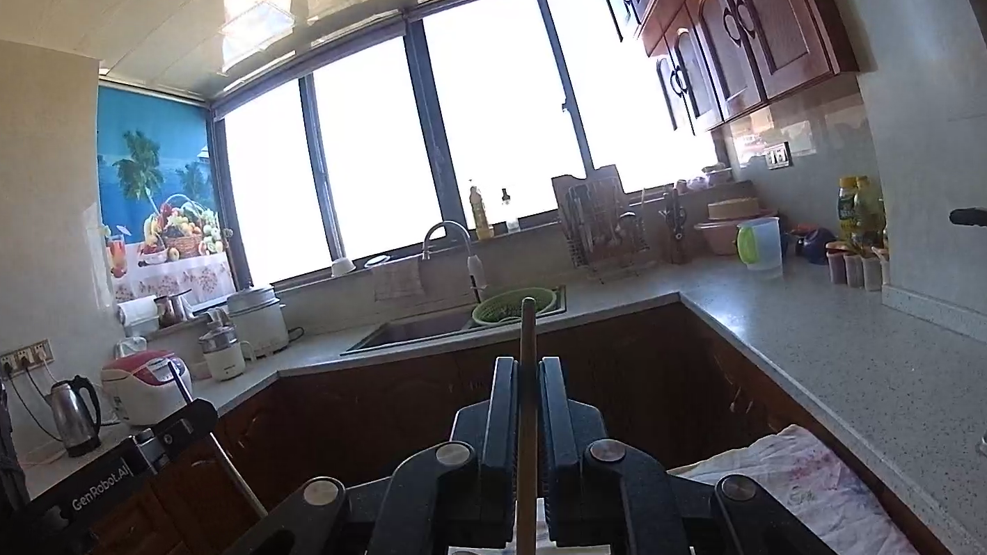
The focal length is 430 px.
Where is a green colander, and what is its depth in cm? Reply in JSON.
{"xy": [495, 307], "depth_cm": 154.2}
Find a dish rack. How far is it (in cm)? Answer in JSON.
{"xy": [600, 228], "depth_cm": 156.2}
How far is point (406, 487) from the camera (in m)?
0.068
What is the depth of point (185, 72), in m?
1.598
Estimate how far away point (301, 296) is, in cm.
195.0
